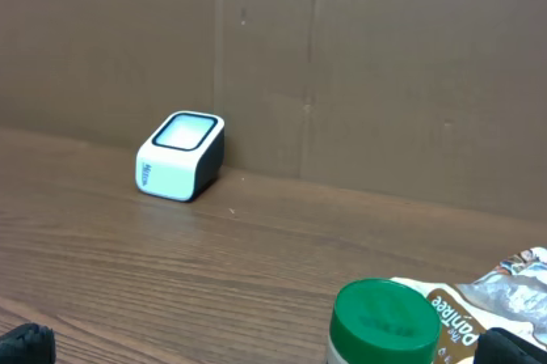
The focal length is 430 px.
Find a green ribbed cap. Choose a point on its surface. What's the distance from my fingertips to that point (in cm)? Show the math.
Where the fingertips would meet: pixel (272, 348), depth ≈ 9.5 cm
Green ribbed cap: pixel (386, 320), depth ≈ 25.6 cm
Ahead = object depth - fingertip depth = 25.6 - 9.5 = 16.1 cm
Right of the fingertips ≈ 6.8 cm
Down from the fingertips ≈ 4.2 cm
Straight-line distance = √(ahead² + right² + down²) = √(16.1² + 6.8² + 4.2²) = 18.0 cm
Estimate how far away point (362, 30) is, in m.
0.56
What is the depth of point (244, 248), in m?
0.48
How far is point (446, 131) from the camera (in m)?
0.57
